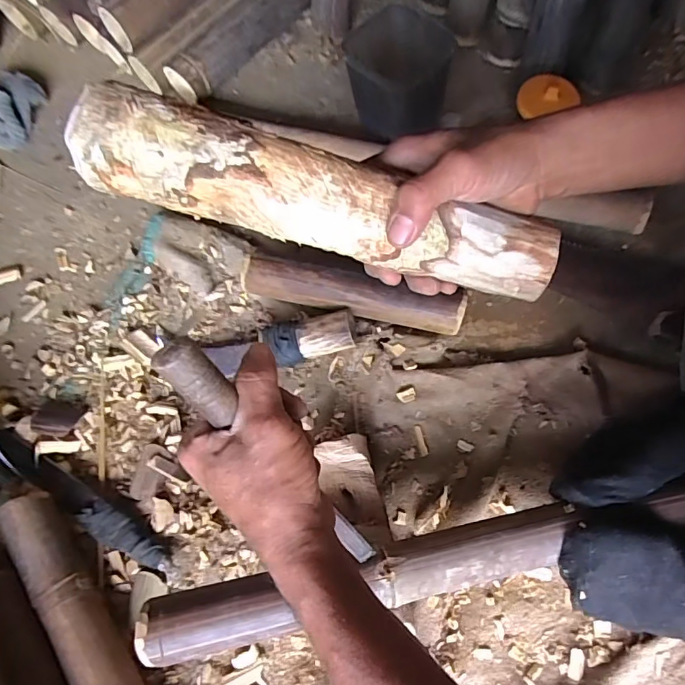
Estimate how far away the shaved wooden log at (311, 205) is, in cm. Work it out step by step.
Opposite edges: (66, 124), (553, 273)
Actual size ≈ 33.4 cm
Size in pixels = √((553 − 66)² + (273 − 124)²) = 509 px
Focal length ≈ 480 px
Distance = focal length × actual size / size in pixels = 480 × 33.4 / 509 = 31.5 cm
